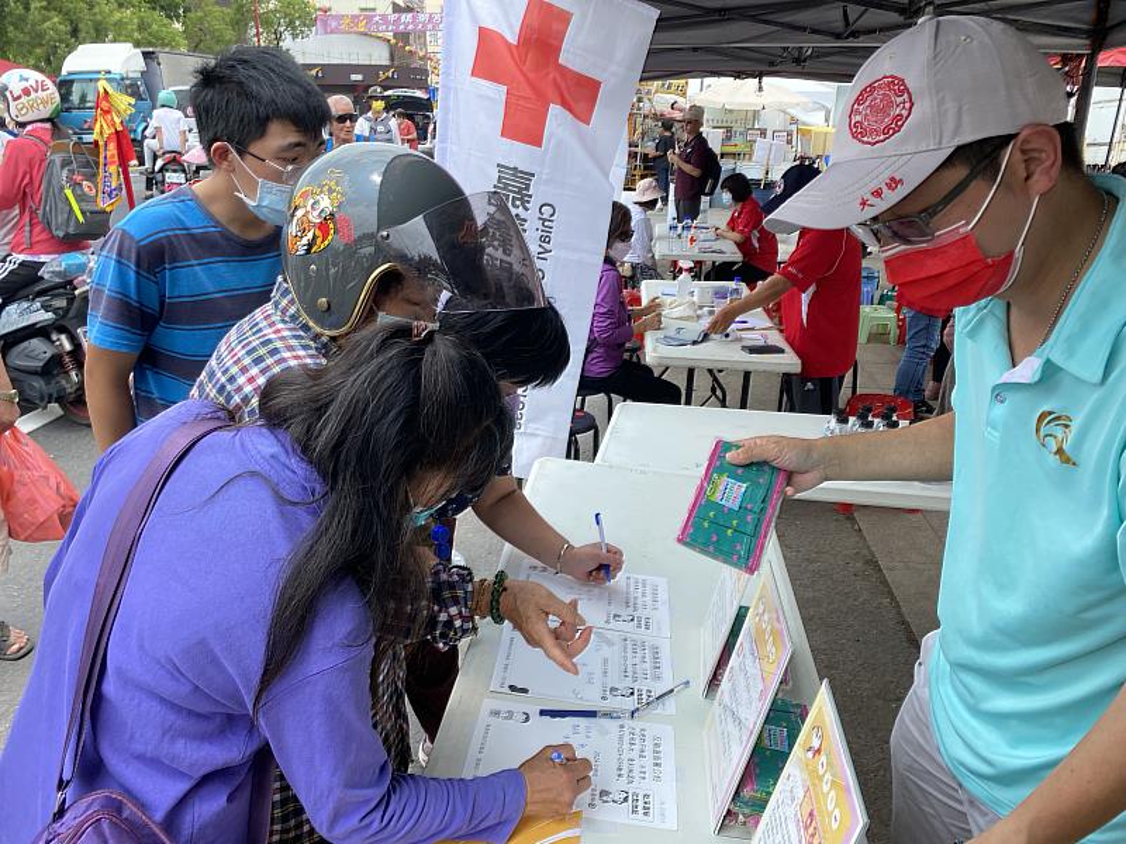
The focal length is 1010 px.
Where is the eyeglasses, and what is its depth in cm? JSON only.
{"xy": [921, 220], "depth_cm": 85.1}
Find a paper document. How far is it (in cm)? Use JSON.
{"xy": [746, 697], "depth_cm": 90.6}
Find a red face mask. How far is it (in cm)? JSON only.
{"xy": [954, 266], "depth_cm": 83.9}
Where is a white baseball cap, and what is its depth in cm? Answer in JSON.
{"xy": [924, 114], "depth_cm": 80.6}
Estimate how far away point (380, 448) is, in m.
0.713
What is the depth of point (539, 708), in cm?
103.0
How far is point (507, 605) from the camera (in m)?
1.075
